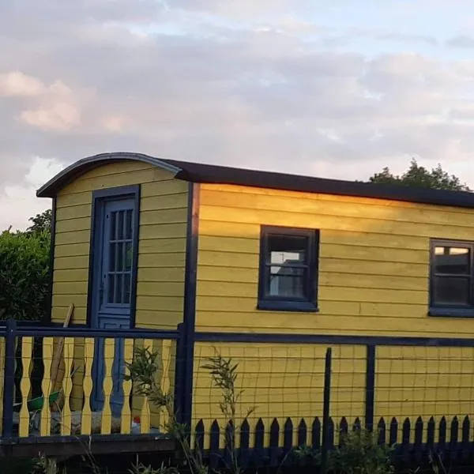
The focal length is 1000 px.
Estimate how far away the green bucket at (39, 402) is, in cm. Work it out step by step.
Edge pixels: (27, 404), (59, 395)
Actual size ≈ 29.8 cm
Size in pixels = √((59 - 27)² + (404 - 395)²) = 33 px
Distance from the camera = focal length × actual size / size in pixels = 1000 × 29.8 / 33 = 903.0 cm
